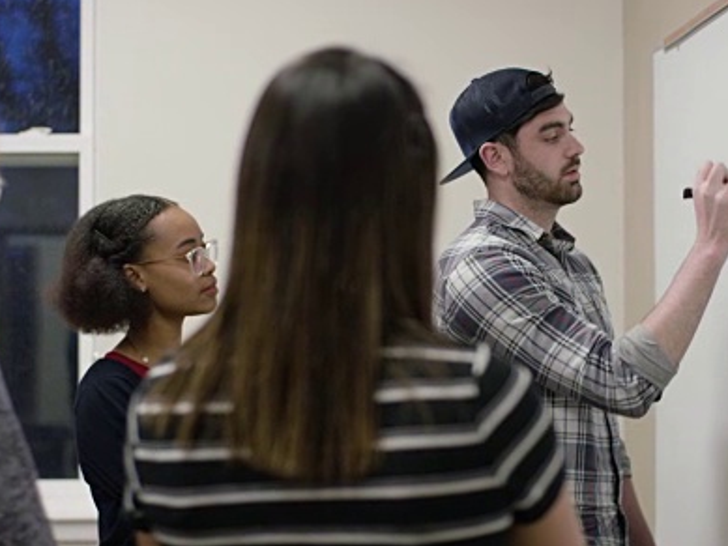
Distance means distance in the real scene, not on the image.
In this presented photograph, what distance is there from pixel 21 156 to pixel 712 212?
2.24m

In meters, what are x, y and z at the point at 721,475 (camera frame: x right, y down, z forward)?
(0.66, 0.37, 2.28)

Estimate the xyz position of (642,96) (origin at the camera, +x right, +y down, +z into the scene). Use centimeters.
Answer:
(70, -44, 312)

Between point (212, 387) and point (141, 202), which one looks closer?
point (212, 387)

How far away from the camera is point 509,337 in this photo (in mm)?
1930

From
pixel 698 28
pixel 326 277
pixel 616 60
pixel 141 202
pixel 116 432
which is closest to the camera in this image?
pixel 326 277

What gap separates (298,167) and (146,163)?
2.51 m

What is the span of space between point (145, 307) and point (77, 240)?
6.5 inches

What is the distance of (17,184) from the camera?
364 centimetres

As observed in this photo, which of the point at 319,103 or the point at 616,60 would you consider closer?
the point at 319,103

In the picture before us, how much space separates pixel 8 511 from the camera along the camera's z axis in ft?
3.47

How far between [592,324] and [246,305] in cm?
108

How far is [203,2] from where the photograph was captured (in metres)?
3.47

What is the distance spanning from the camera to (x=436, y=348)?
1.00 meters

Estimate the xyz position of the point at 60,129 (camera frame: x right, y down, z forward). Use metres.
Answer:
(-0.87, -0.41, 3.67)

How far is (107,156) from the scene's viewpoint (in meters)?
3.47

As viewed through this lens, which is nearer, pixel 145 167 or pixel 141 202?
pixel 141 202

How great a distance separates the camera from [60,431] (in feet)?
11.9

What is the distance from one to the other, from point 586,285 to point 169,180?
1.58 m

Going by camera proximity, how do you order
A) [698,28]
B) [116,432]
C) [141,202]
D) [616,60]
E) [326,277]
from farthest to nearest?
[616,60] > [698,28] > [141,202] > [116,432] > [326,277]

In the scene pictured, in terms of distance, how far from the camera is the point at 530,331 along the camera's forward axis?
1916 millimetres

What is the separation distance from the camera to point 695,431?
8.05 ft

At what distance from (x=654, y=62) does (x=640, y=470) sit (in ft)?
3.29
